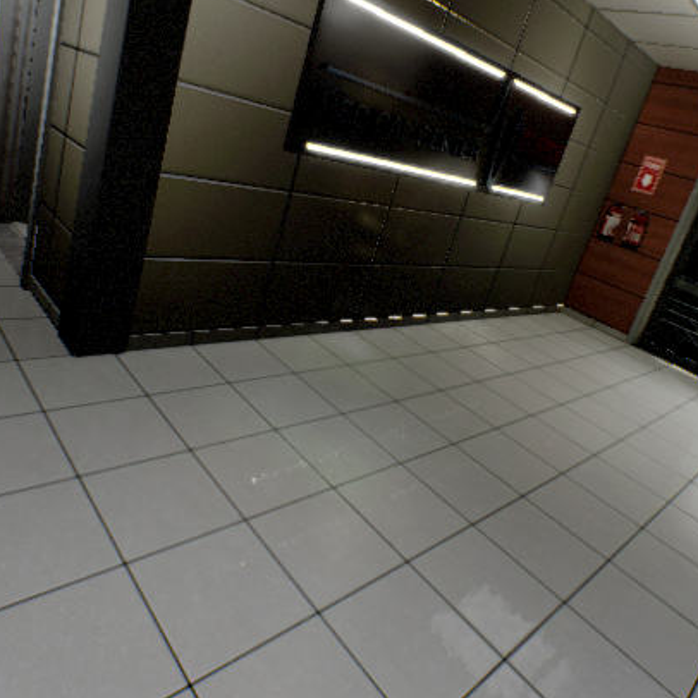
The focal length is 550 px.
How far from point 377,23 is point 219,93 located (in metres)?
1.20

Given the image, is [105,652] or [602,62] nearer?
[105,652]

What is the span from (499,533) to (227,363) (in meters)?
1.88

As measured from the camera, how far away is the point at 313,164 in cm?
361

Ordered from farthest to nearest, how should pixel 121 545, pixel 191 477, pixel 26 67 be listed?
pixel 26 67
pixel 191 477
pixel 121 545

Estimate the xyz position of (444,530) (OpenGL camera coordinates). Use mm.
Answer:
(456, -832, -2729)

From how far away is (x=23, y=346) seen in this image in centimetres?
313

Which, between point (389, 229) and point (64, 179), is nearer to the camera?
point (64, 179)

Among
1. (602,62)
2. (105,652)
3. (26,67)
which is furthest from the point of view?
(602,62)

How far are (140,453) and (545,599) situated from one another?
1.90m

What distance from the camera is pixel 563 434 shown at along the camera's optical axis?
13.2ft

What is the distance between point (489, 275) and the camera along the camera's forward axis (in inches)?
229

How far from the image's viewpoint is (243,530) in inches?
93.8

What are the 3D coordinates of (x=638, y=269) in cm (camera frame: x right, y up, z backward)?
(362, 103, -670)

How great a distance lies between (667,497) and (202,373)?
9.94 ft

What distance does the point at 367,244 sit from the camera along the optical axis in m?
4.34

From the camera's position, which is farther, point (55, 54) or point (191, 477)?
point (55, 54)

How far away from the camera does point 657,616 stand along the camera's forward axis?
2608 millimetres

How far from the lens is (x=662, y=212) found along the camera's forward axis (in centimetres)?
641

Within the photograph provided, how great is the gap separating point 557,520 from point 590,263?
16.4ft

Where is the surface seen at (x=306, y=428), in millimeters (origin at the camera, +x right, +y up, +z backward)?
(-231, -423, -3177)

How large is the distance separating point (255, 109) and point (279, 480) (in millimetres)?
2096

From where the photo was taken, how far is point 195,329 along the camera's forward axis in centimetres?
365
